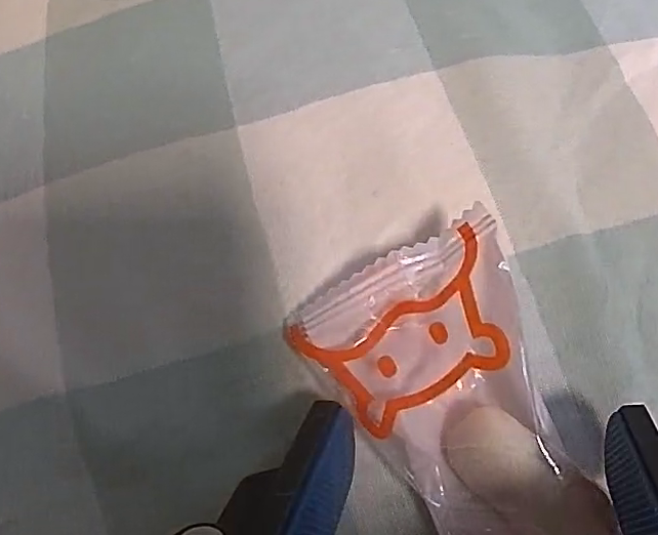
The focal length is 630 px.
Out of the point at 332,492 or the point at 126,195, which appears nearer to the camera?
the point at 332,492

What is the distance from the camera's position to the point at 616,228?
159 millimetres

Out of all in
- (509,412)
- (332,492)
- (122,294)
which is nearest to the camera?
(332,492)

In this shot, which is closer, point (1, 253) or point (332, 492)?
point (332, 492)

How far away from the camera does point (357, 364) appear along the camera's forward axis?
135 mm

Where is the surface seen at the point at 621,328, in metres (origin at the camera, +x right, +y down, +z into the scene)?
(0.074, 0.016, 0.149)

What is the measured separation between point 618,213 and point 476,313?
6.2cm

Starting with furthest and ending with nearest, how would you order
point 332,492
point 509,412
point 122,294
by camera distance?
point 122,294
point 509,412
point 332,492

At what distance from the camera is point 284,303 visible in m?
0.156

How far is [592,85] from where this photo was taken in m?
0.176

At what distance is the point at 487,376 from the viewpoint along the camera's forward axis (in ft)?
0.425

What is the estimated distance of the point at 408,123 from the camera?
0.173 meters

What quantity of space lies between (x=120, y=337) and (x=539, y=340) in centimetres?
10.6

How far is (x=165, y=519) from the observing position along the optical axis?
13.9 cm

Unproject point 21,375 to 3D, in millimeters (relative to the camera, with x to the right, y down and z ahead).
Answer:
(-84, 28, 153)

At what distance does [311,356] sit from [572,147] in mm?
95

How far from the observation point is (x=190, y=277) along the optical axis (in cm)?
16.0

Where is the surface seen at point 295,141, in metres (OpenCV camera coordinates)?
(-0.010, -0.034, 0.173)

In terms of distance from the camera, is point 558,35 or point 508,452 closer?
point 508,452

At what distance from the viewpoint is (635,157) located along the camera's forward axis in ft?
0.547

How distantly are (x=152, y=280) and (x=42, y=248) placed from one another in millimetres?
36

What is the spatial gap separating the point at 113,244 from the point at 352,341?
74mm

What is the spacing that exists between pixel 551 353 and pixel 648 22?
0.126 meters
